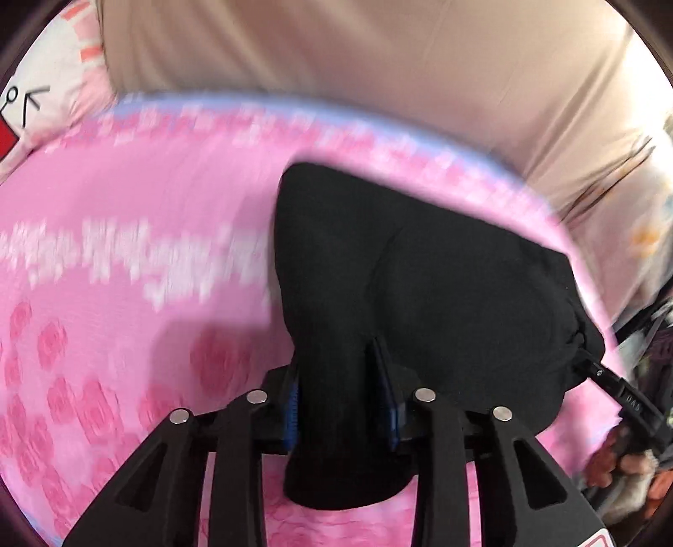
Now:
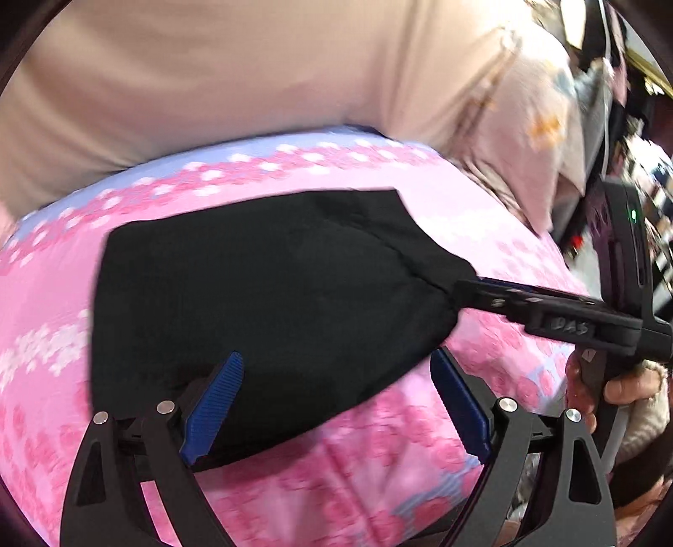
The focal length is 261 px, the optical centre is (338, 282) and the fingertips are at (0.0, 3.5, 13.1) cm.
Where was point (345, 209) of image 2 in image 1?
[539, 261]
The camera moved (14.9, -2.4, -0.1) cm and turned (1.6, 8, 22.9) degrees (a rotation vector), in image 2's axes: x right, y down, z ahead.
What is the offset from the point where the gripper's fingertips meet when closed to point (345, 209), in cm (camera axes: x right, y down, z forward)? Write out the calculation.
In image 1: (539, 261)
Lens distortion: too large to triangulate
Depth by eye: about 23.6 cm
Right of the camera = (x - centre x) * depth / focal length = (345 - 338) * 23.6 / 261 = 0.6 cm
Down from the camera = (y - centre y) * depth / focal length = (209 - 282) * 23.6 / 261 = -6.6 cm
From the fingertips = (right, down, depth) - fingertips = (0.6, -6.6, 23.6) - (0.0, 3.5, 13.1) = (0.6, -10.1, 10.5) cm
Would the fingertips close on that exact spot? no
